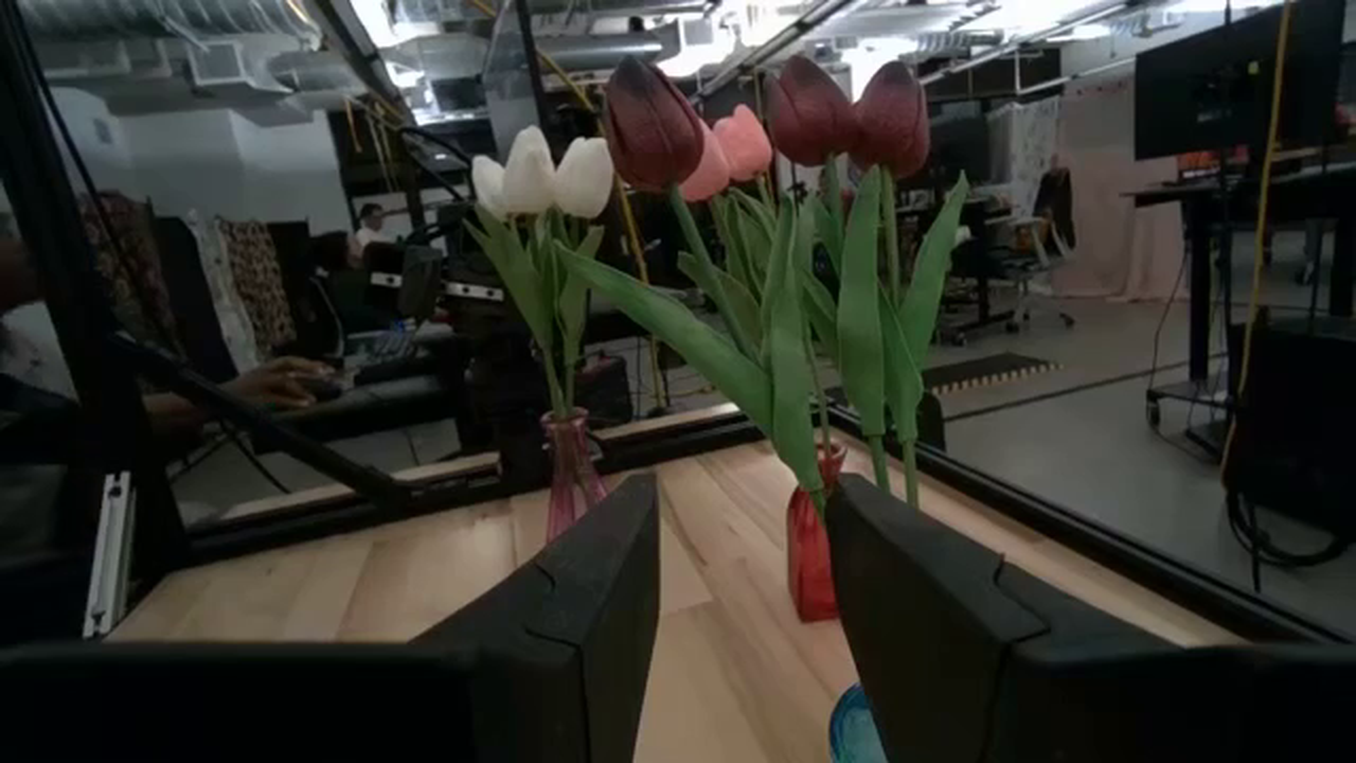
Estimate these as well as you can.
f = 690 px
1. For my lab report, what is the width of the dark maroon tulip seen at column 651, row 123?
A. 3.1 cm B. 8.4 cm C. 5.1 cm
A. 3.1 cm
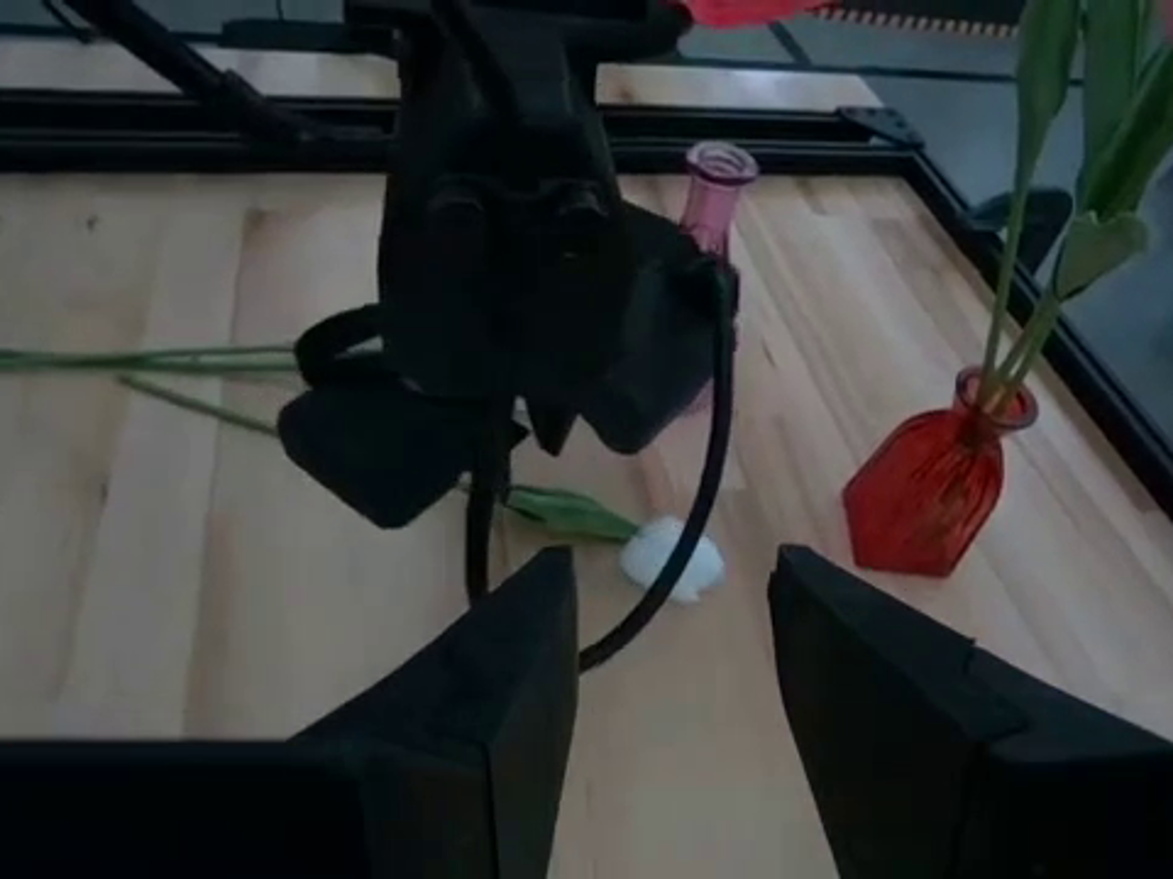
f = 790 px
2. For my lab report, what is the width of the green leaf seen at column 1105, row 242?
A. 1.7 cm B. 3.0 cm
A. 1.7 cm
